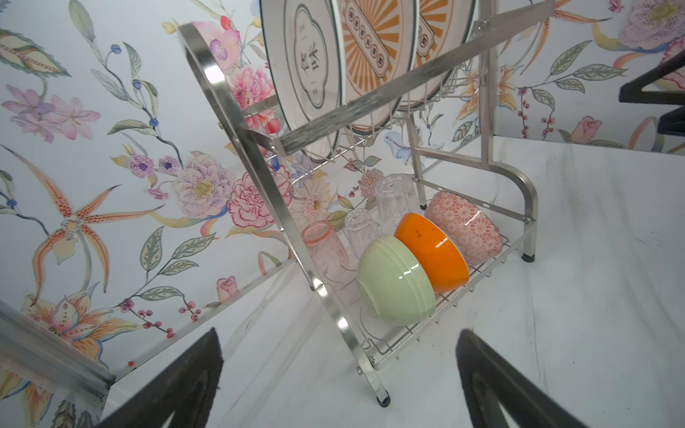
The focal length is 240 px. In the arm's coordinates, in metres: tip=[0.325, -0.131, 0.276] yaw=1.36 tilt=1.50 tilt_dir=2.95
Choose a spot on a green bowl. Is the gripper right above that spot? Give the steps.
Green bowl: pixel (393, 284)
Spot straight below the gripper: below the picture
Offset right in the picture ≈ 0.026 m
Offset up in the picture ≈ 0.143 m
Picture right, in the arm's axes = (cos(yaw), sin(yaw)) = (cos(1.36), sin(1.36)) = (0.209, 0.978)
Picture up, in the arm's axes = (-sin(yaw), cos(yaw)) = (-0.978, 0.209)
Move = offset right · picture right + offset up · picture up = 0.026 · (0.209, 0.978) + 0.143 · (-0.978, 0.209) = (-0.134, 0.055) m
New position = tip + move = (0.325, -0.131) + (-0.134, 0.055) = (0.191, -0.076) m
Distance to move = √((-0.134)² + 0.055²) = 0.145 m
Lined up (within 0.02 m)? 0.145 ≥ 0.02, so no
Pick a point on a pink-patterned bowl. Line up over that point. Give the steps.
Pink-patterned bowl: pixel (465, 223)
Spot straight below the gripper: below the picture
Offset right in the picture ≈ 0.134 m
Offset up in the picture ≈ 0.204 m
Picture right, in the arm's axes = (cos(yaw), sin(yaw)) = (cos(1.36), sin(1.36)) = (0.209, 0.978)
Picture up, in the arm's axes = (-sin(yaw), cos(yaw)) = (-0.978, 0.209)
Move = offset right · picture right + offset up · picture up = 0.134 · (0.209, 0.978) + 0.204 · (-0.978, 0.209) = (-0.172, 0.174) m
New position = tip + move = (0.325, -0.131) + (-0.172, 0.174) = (0.153, 0.043) m
Distance to move = √((-0.172)² + 0.174²) = 0.245 m
Already lined up (within 0.02 m)? 0.245 ≥ 0.02, so no
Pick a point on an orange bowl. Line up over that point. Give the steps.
Orange bowl: pixel (436, 253)
Spot straight below the gripper: below the picture
Offset right in the picture ≈ 0.086 m
Offset up in the picture ≈ 0.172 m
Picture right, in the arm's axes = (cos(yaw), sin(yaw)) = (cos(1.36), sin(1.36)) = (0.209, 0.978)
Picture up, in the arm's axes = (-sin(yaw), cos(yaw)) = (-0.978, 0.209)
Move = offset right · picture right + offset up · picture up = 0.086 · (0.209, 0.978) + 0.172 · (-0.978, 0.209) = (-0.150, 0.120) m
New position = tip + move = (0.325, -0.131) + (-0.150, 0.120) = (0.175, -0.011) m
Distance to move = √((-0.150)² + 0.120²) = 0.192 m
Already lined up (within 0.02 m)? 0.192 ≥ 0.02, so no
